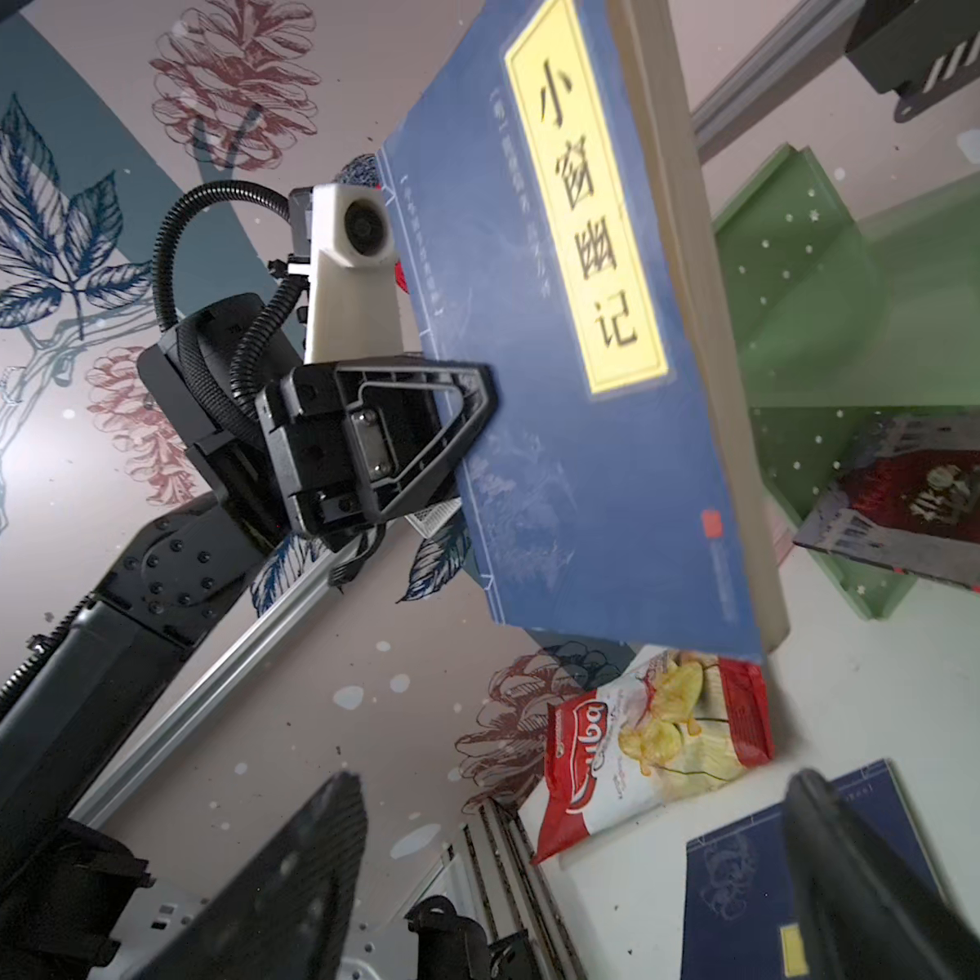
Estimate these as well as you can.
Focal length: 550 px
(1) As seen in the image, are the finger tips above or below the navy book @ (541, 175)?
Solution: The finger tips appear below the navy book @ (541, 175) in the image.
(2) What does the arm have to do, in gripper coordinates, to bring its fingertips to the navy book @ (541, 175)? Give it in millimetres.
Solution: Go 11 millimetres to the left, 91 millimetres up and 120 millimetres forward.
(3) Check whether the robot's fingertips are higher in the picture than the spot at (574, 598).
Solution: Nope.
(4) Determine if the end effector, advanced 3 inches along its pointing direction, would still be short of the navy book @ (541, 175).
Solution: yep
